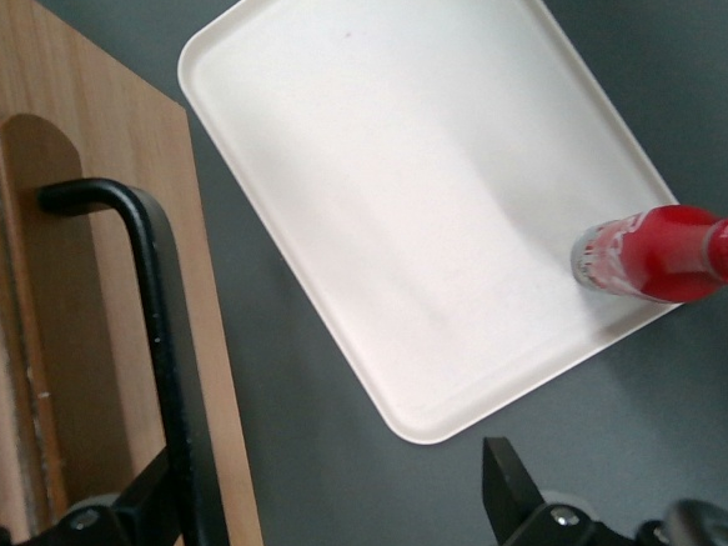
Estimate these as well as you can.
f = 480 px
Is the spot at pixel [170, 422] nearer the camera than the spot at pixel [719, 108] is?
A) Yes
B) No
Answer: A)
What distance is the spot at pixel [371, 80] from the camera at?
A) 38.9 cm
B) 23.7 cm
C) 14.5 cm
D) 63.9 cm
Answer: A)
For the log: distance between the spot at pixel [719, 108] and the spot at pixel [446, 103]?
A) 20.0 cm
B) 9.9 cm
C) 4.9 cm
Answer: A)
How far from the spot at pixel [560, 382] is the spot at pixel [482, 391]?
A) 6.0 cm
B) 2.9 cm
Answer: A)
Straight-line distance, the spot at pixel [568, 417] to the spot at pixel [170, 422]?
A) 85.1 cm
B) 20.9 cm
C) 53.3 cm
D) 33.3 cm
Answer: D)
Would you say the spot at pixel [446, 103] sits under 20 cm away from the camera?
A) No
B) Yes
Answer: A)
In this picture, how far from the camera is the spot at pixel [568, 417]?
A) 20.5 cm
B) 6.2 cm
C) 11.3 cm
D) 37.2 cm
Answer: D)
